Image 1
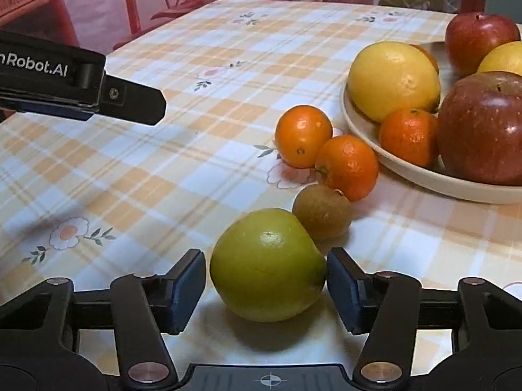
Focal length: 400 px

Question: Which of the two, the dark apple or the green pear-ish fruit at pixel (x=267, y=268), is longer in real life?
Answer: the dark apple

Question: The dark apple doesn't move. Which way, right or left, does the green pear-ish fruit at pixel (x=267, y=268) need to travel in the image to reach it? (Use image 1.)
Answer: right

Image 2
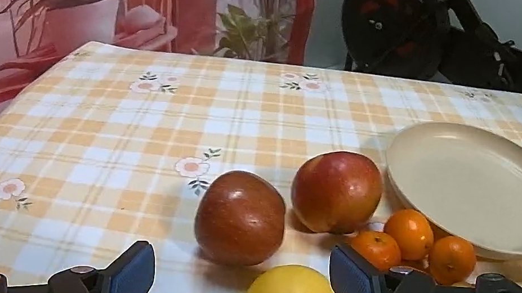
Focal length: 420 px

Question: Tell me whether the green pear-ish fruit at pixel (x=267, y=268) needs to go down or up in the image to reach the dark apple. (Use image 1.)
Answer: up

